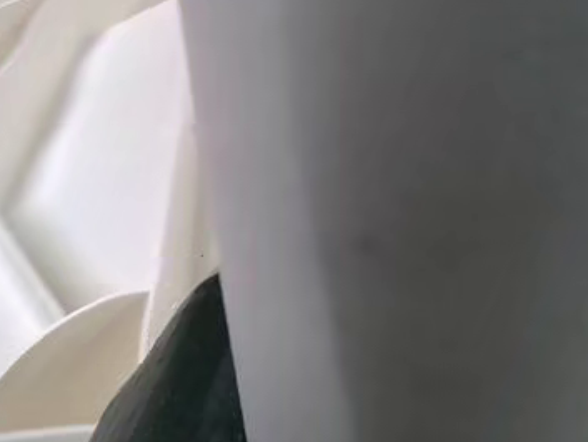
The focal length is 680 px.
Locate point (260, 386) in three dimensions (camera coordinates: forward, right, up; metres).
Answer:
(0.059, -0.003, -0.014)

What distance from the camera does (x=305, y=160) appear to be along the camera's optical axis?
0.175 ft

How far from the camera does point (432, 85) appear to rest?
47 millimetres

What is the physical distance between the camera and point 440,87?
0.152 ft

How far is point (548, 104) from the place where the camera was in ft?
0.151

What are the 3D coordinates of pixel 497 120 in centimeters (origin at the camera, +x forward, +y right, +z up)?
(4.7, 1.5, 0.7)

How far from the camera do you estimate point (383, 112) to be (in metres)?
0.049

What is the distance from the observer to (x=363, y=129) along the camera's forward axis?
0.050m

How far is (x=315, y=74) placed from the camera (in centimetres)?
4.9

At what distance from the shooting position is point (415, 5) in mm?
44

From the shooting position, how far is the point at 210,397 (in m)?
0.062

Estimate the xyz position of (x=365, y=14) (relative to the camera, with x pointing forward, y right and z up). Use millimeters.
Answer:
(46, 5, 14)
